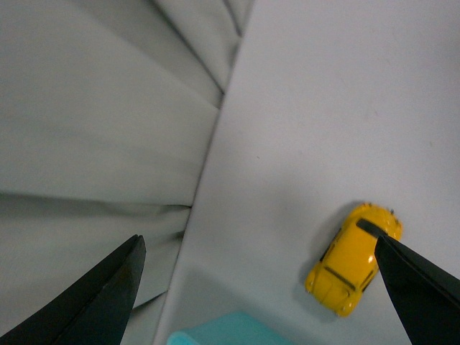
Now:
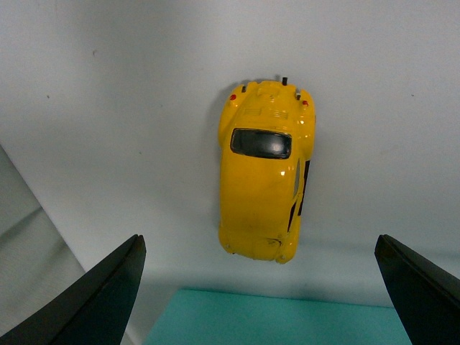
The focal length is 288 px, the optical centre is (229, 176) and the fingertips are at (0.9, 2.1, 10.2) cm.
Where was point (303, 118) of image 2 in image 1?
[396, 231]
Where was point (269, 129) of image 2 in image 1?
[379, 224]
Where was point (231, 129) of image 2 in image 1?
[358, 217]
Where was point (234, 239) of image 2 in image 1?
[320, 277]
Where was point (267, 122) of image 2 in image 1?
[379, 223]
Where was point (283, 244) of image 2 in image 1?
[350, 297]
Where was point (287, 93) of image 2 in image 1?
[391, 217]
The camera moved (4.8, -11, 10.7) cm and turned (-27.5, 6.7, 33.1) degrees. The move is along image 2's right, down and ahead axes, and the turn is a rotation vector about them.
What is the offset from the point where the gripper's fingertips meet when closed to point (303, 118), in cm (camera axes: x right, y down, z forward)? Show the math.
Match in image 1: (396, 231)
Lens distortion: small
Without the rotation = (396, 231) rotated by (27.5, -6.7, -33.1) degrees = (331, 1)
Parallax in y = 1 − 118 = -117 px
Pixels from centre = 1 − 176 = -175 px
Depth = (focal length × move down − pixels from centre × move ahead) ÷ parallax = (288 × (-11) − (-175) × 10.7) ÷ (-117) = (-3168 − (-1872.5)) ÷ (-117) = -1295.5 ÷ (-117) = 11.1 cm
Right of the camera = (x − centre x) × depth ÷ focal length = (303 − 229) × 11.1 ÷ 288 = 2.9 cm
Down from the camera = (y − centre y) × depth ÷ focal length = (118 − 176) × 11.1 ÷ 288 = -2.2 cm
From the fingertips = (right, down, depth) − fingertips = (2.9, -2.2, 11.1) − (0.9, 2.1, 10.2) = (2.0, -4.3, 0.9) cm
Between the fingers? no
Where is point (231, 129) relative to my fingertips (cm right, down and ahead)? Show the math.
Match in image 1: (358, 217)
Lens distortion: small
Without the rotation = (358, 217) rotated by (27.5, -6.7, -33.1) degrees = (292, 9)
Parallax in y = 9 − 129 = -120 px
Pixels from centre = 9 − 176 = -167 px
Depth = (focal length × move down − pixels from centre × move ahead) ÷ parallax = (288 × (-11) − (-167) × 10.7) ÷ (-120) = (-3168 − (-1786.9)) ÷ (-120) = -1381.1 ÷ (-120) = 11.5 cm
Right of the camera = (x − centre x) × depth ÷ focal length = (231 − 229) × 11.5 ÷ 288 = 0.1 cm
Down from the camera = (y − centre y) × depth ÷ focal length = (129 − 176) × 11.5 ÷ 288 = -1.9 cm
From the fingertips = (right, down, depth) − fingertips = (0.1, -1.9, 11.5) − (0.9, 2.1, 10.2) = (-0.8, -4.0, 1.3) cm
Between the fingers? no
